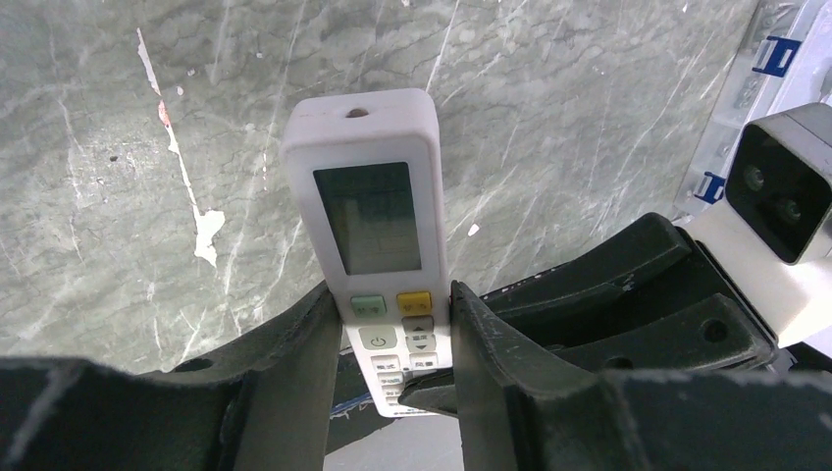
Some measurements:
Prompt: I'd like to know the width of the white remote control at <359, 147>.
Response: 3.4cm

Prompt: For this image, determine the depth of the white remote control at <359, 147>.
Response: 9.1cm

